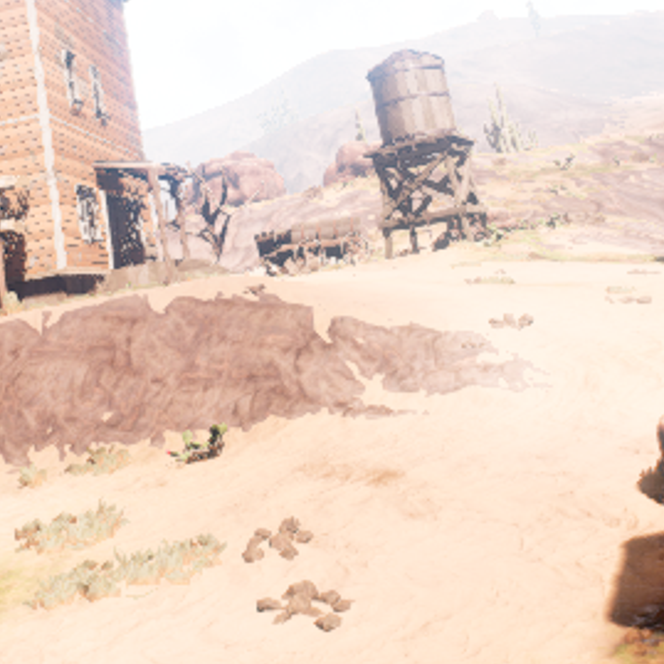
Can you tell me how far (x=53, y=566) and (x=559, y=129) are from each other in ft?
223

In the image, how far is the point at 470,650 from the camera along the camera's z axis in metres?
4.51

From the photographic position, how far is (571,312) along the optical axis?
13.3 metres

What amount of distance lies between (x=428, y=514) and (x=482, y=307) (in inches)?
293

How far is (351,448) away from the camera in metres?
9.83

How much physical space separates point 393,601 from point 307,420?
592cm

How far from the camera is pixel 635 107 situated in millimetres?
70632

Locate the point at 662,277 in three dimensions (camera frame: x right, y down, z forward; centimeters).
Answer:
(701, -132, 1738)

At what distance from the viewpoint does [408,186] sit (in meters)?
24.6

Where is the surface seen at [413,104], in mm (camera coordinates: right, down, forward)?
(2599, -7306, 24390)

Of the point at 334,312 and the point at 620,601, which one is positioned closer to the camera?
the point at 620,601

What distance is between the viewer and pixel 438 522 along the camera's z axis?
21.6 ft

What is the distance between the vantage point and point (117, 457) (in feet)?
36.8

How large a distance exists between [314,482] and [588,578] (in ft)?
12.4

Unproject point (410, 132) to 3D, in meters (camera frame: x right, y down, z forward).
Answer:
(2.51, -6.44, 24.51)

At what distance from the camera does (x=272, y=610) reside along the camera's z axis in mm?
5380

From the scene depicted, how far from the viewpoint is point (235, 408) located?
1176cm

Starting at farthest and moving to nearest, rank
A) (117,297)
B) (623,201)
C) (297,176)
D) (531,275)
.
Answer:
1. (297,176)
2. (623,201)
3. (531,275)
4. (117,297)

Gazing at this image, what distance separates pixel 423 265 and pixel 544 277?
205 inches

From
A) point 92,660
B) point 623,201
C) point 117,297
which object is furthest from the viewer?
point 623,201

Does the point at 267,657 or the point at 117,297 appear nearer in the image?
the point at 267,657

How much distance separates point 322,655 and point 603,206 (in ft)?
110

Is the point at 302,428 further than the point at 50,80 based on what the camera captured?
No
